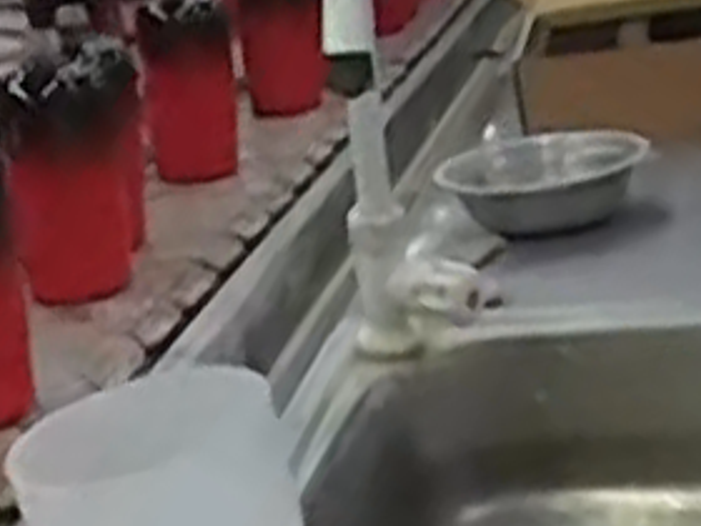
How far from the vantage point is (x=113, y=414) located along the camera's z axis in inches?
29.34

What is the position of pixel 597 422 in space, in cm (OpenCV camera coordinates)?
(16.1, 10.3, 108.5)

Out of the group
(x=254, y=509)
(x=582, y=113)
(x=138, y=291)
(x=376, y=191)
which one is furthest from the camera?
(x=582, y=113)

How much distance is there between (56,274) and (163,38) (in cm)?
38.0

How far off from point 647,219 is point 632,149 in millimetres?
92

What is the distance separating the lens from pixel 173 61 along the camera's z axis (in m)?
1.549

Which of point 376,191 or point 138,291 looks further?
point 138,291

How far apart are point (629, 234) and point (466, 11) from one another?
1416 mm

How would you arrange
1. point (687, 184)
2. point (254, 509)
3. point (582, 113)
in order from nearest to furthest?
point (254, 509), point (687, 184), point (582, 113)

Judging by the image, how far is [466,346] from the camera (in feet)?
3.583

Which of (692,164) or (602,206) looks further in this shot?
(692,164)

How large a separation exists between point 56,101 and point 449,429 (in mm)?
374

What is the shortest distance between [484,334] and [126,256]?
303mm

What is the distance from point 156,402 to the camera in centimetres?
75.2

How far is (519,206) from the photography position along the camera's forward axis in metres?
1.305

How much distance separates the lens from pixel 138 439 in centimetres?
74.8

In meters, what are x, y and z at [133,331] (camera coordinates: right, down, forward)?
(-0.147, 0.047, 1.116)

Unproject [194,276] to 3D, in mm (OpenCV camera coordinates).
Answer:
(-116, 10, 1218)

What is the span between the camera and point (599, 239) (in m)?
1.309

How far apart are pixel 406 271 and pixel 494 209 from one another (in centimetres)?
28.6

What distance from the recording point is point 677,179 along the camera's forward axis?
1429 mm

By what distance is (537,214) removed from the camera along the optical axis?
130.2 centimetres

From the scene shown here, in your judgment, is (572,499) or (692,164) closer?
(572,499)
